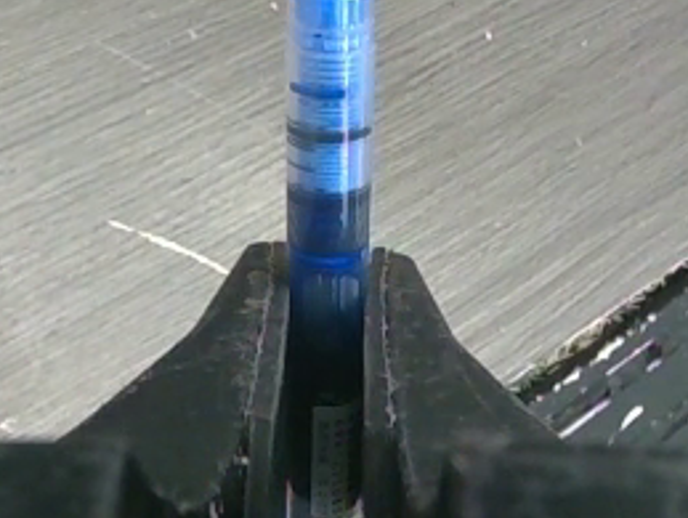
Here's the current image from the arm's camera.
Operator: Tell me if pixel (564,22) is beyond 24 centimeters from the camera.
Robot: Yes.
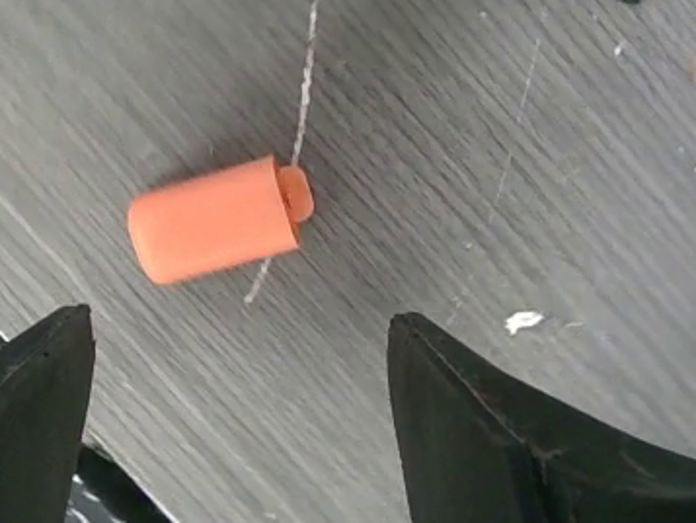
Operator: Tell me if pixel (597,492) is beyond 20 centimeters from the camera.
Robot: No.
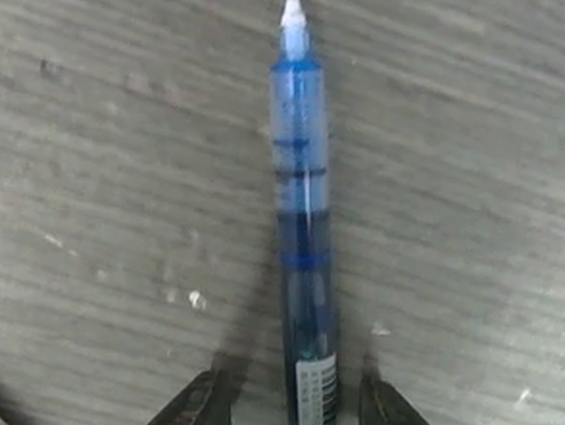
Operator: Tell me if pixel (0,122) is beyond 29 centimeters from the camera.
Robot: No.
